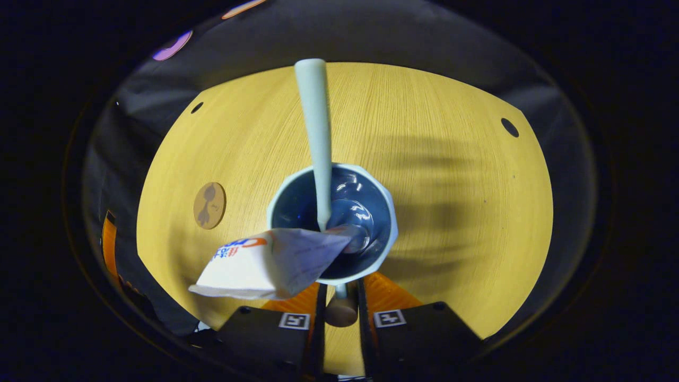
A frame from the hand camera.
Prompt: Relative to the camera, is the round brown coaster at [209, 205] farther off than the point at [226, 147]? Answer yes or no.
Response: no

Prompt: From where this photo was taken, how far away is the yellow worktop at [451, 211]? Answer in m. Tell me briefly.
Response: That's 0.179 meters.

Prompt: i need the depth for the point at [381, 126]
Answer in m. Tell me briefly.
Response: Looks like 0.223 meters.

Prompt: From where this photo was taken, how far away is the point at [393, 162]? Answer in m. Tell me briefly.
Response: Maybe 0.206 meters.

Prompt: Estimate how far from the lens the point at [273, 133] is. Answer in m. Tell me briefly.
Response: It's 0.241 meters away.

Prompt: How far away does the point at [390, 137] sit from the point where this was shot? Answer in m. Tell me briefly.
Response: It's roughly 0.216 meters from the lens.

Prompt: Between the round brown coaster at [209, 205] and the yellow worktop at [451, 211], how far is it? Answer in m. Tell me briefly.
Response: My estimate is 0.352 meters.

